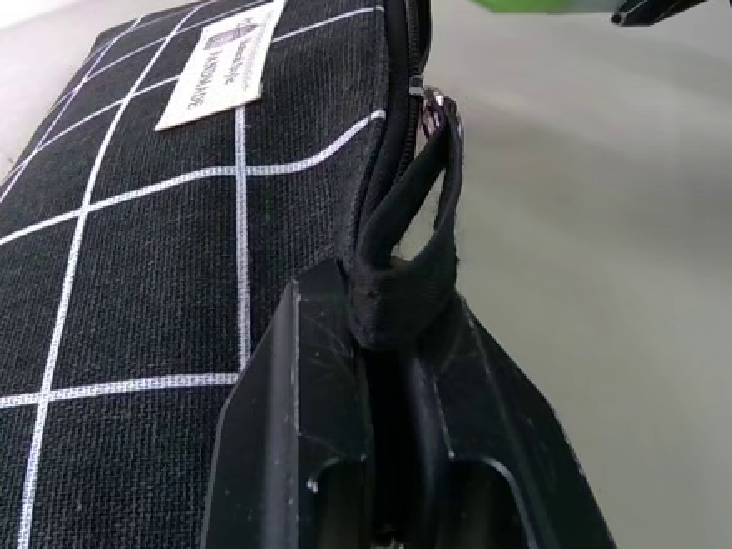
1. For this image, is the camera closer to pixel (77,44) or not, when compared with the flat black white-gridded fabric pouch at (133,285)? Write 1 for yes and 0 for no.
0
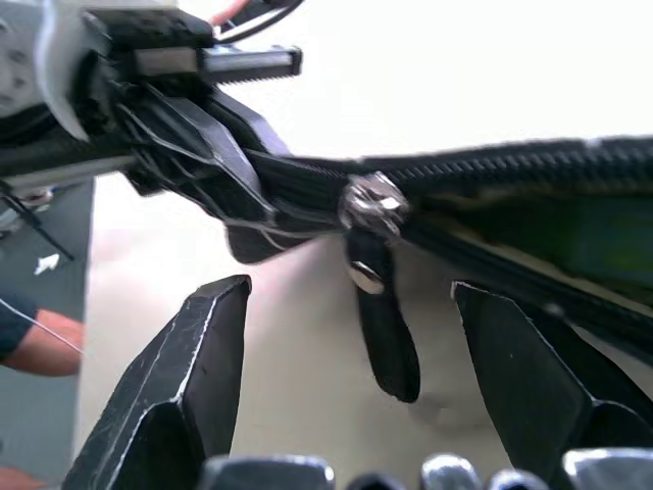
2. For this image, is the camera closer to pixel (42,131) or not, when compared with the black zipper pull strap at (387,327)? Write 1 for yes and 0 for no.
0
